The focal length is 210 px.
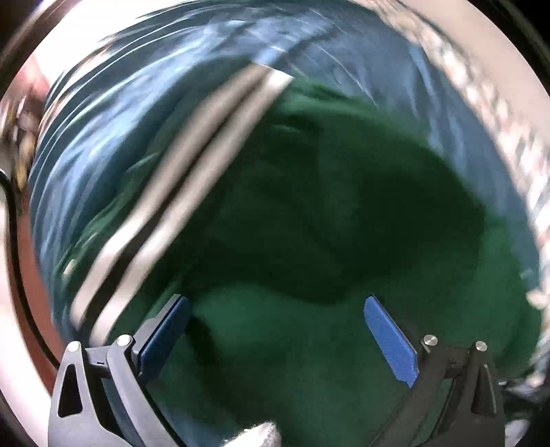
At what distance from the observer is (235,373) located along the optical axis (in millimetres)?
84

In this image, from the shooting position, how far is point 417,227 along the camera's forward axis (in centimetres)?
11.0

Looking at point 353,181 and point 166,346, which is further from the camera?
point 353,181

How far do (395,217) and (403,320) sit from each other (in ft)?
0.201

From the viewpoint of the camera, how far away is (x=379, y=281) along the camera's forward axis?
0.104 metres

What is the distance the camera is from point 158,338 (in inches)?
2.74

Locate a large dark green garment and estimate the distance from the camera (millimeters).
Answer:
(343, 213), 109 millimeters

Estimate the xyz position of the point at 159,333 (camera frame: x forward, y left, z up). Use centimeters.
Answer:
(7.1, 4.9, -4.3)

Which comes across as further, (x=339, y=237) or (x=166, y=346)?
(x=339, y=237)

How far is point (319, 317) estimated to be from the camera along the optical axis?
97mm

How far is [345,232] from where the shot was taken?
10.8cm

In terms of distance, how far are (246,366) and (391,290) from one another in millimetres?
86

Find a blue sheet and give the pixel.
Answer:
[113, 137]

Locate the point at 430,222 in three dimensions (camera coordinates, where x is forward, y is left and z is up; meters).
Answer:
(0.111, -0.101, 0.006)

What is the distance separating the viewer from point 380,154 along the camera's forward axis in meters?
0.111

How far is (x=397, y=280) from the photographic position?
0.340 feet

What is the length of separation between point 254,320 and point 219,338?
0.066ft

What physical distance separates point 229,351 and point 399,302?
94 millimetres
